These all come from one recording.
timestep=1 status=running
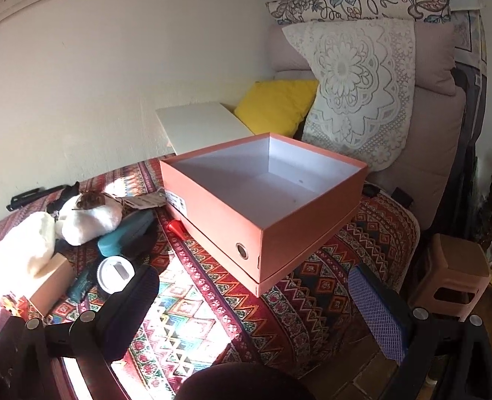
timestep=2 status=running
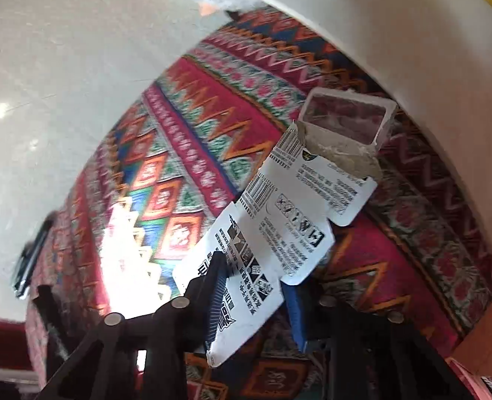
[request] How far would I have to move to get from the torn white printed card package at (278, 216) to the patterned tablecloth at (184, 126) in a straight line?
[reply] 12.5 cm
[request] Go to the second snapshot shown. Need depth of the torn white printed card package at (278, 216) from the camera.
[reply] 11.2 cm
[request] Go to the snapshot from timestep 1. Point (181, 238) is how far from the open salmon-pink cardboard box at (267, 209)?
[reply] 21.0 cm
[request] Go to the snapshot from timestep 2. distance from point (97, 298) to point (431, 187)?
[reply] 29.1 cm
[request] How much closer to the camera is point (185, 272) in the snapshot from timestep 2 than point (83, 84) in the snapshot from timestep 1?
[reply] 50.3 cm
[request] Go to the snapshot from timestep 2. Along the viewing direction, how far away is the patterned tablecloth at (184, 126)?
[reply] 18.7 cm
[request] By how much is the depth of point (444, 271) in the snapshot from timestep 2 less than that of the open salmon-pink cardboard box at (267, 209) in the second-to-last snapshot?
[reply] 45.9 cm
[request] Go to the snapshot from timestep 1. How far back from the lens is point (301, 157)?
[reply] 59.5 cm
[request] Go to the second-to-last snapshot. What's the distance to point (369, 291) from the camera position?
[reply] 8.2 cm
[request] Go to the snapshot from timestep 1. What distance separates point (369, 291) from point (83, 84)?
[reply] 102.0 cm
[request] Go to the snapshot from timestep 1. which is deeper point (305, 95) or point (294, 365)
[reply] point (305, 95)
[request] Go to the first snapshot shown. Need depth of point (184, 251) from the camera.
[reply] 41.3 cm
